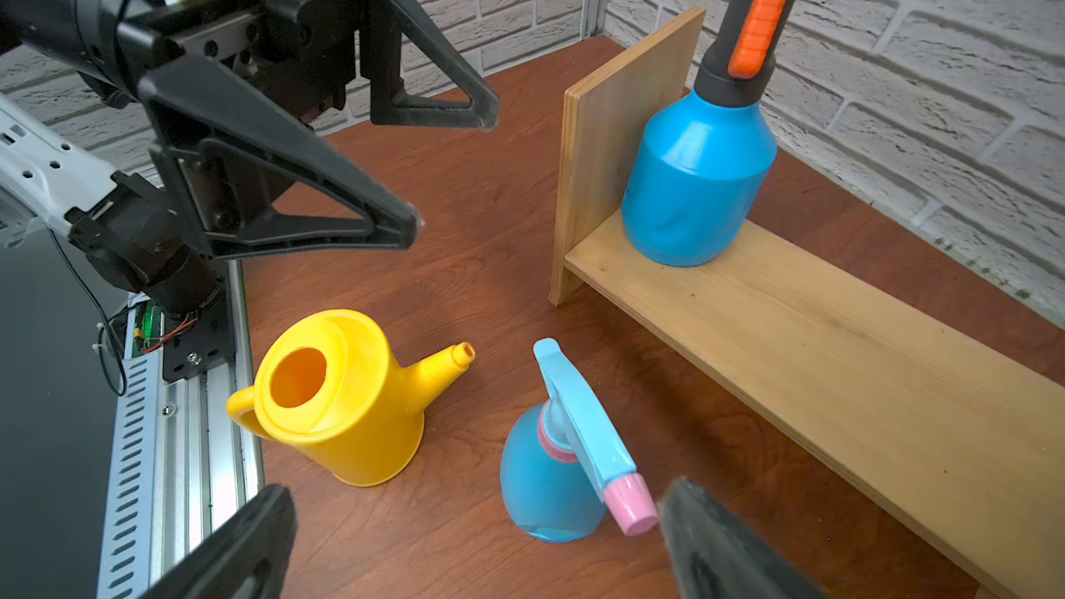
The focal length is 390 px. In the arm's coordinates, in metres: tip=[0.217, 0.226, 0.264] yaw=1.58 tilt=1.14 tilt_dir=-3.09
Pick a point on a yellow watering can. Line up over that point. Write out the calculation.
Yellow watering can: pixel (332, 398)
Going straight down, the gripper lands at: (510, 583)
Error right in the image ≈ -0.112 m
Error up in the image ≈ 0.085 m
Image right, in the arm's axes = (cos(yaw), sin(yaw)) = (cos(1.58), sin(1.58)) = (-0.009, 1.000)
Image up, in the arm's axes = (-sin(yaw), cos(yaw)) = (-1.000, -0.009)
Move = error right × image right + error up × image up = -0.112 × (-0.009, 1.000) + 0.085 × (-1.000, -0.009) = (-0.084, -0.113) m
New position = tip + move = (0.217, 0.226) + (-0.084, -0.113) = (0.133, 0.113) m
Distance to move = √((-0.084)² + (-0.113)²) = 0.141 m
Lined up before moving (within 0.02 m)? 0.141 ≥ 0.02, so no
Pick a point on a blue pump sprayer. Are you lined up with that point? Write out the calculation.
Blue pump sprayer: pixel (578, 450)
Going straight down, the gripper lands at: (510, 583)
Error right in the image ≈ 0.032 m
Error up in the image ≈ 0.029 m
Image right, in the arm's axes = (cos(yaw), sin(yaw)) = (cos(1.58), sin(1.58)) = (-0.009, 1.000)
Image up, in the arm's axes = (-sin(yaw), cos(yaw)) = (-1.000, -0.009)
Move = error right × image right + error up × image up = 0.032 × (-0.009, 1.000) + 0.029 × (-1.000, -0.009) = (-0.029, 0.032) m
New position = tip + move = (0.217, 0.226) + (-0.029, 0.032) = (0.188, 0.258) m
Distance to move = √((-0.029)² + 0.032²) = 0.043 m
Lined up (within 0.02 m)? 0.043 ≥ 0.02, so no
